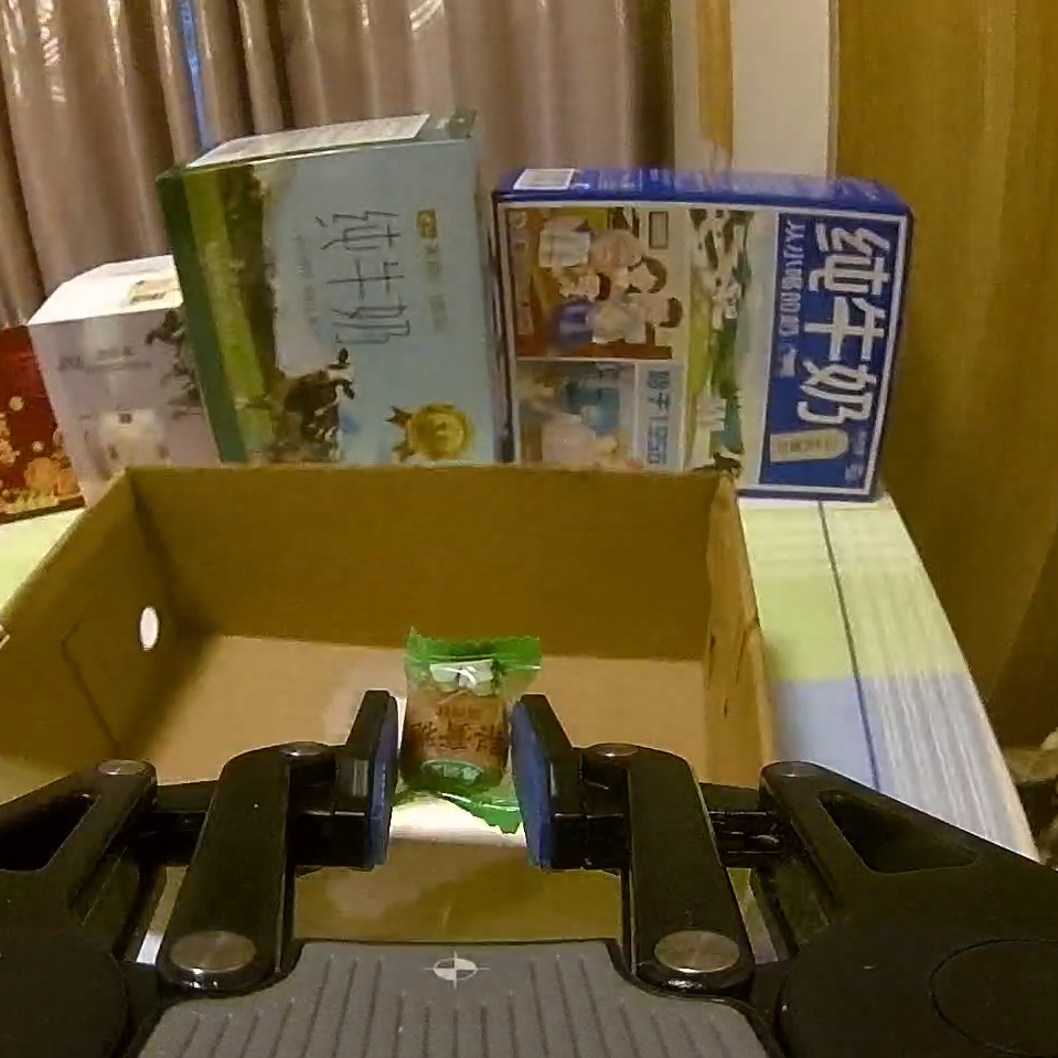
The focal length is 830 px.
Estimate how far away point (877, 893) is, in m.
0.06
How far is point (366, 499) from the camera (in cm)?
42.4
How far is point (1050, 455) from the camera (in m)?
0.62
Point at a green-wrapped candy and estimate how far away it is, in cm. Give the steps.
Location: (461, 719)
Endpoints: (464, 810), (474, 639)
Size in the image = √((474 − 464)² + (810 − 639)²) = 171 px
Real size ≈ 2.9 cm
Depth = focal length × real size ÷ size in the image = 830 × 2.9 ÷ 171 = 14.1 cm
